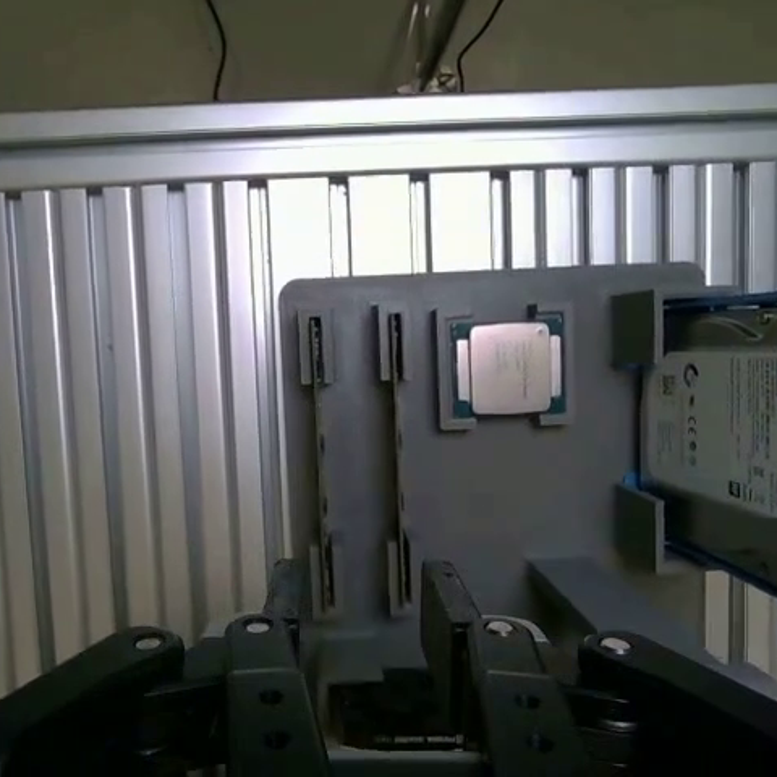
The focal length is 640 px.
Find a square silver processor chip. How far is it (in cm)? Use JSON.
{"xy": [512, 360], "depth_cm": 29.6}
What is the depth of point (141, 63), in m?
1.129
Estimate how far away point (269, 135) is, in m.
0.311
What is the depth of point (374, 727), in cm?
25.1
